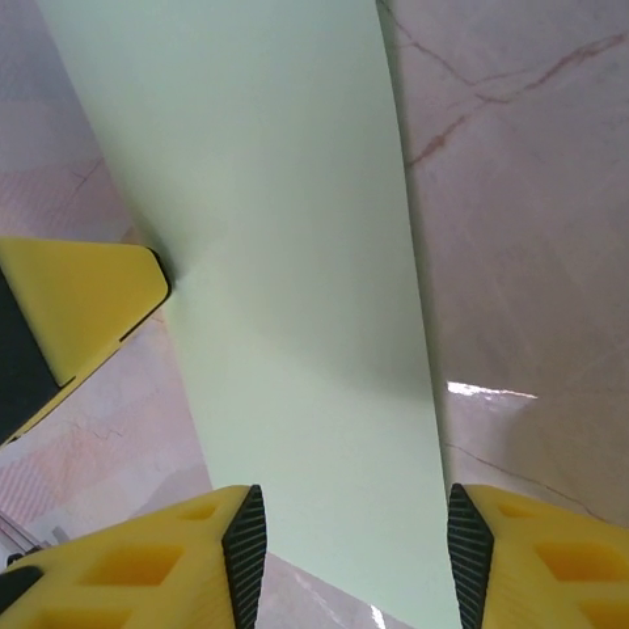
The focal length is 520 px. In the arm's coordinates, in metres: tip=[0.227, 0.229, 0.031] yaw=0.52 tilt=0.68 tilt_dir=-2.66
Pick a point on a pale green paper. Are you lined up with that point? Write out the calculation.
Pale green paper: pixel (241, 117)
Spot straight below the gripper: (423, 446)
Error right in the picture ≈ -0.047 m
Error up in the picture ≈ 0.064 m
Picture right, in the arm's axes = (cos(yaw), sin(yaw)) = (cos(0.52), sin(0.52)) = (0.868, 0.497)
Picture up, in the arm's axes = (-sin(yaw), cos(yaw)) = (-0.497, 0.868)
Move = error right × picture right + error up × picture up = -0.047 × (0.868, 0.497) + 0.064 × (-0.497, 0.868) = (-0.073, 0.032) m
Target = tip + move = (0.227, 0.229) + (-0.073, 0.032) = (0.154, 0.261) m
Distance to move = √((-0.073)² + 0.032²) = 0.080 m
Lined up (within 0.02 m)? 0.080 ≥ 0.02, so no
